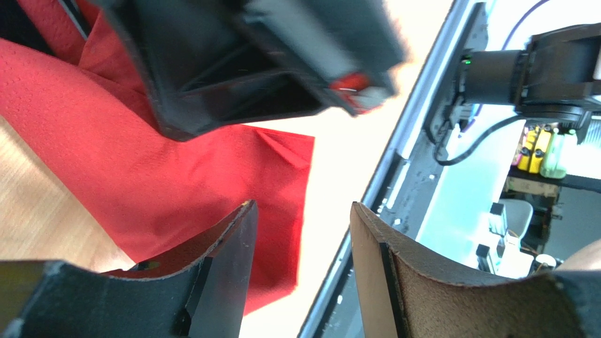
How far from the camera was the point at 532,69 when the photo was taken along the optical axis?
0.311 meters

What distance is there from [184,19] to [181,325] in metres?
0.072

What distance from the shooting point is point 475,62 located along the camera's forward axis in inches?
13.95

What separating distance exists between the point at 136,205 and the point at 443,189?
0.412 metres

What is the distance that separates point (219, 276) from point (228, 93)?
6.2 centimetres

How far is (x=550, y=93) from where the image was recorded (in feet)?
0.962

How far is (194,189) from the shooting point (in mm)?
150

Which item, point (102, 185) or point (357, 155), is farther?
point (357, 155)

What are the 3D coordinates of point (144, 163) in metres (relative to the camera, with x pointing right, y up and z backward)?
(-0.068, 0.004, -0.129)

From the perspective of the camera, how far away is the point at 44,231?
0.378 ft

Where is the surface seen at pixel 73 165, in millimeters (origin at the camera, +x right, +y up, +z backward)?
(-86, 3, -112)

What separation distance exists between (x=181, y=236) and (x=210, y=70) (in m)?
0.090

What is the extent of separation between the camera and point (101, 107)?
0.371 feet

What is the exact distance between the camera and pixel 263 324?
220 mm

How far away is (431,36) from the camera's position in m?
0.322

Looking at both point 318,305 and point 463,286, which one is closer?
point 463,286

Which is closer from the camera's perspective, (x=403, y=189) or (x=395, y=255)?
(x=395, y=255)
